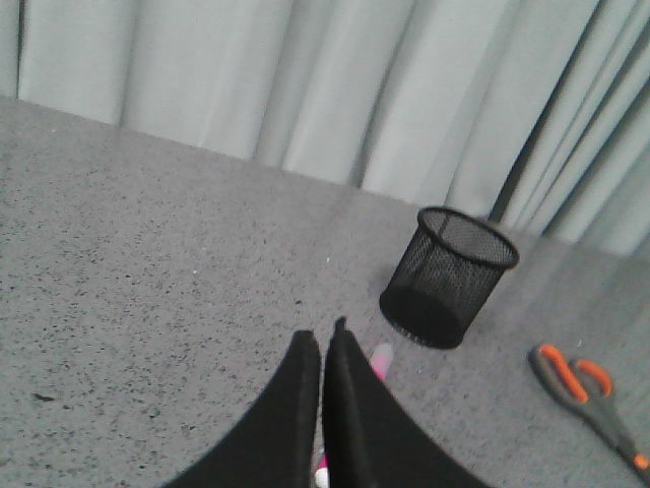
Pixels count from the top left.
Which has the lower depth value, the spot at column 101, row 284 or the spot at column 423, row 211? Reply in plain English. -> It looks like the spot at column 101, row 284 is nearer.
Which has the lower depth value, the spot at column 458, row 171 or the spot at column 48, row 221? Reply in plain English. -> It looks like the spot at column 48, row 221 is nearer.
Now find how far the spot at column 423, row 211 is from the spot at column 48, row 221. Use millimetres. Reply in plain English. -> Close to 299 millimeters.
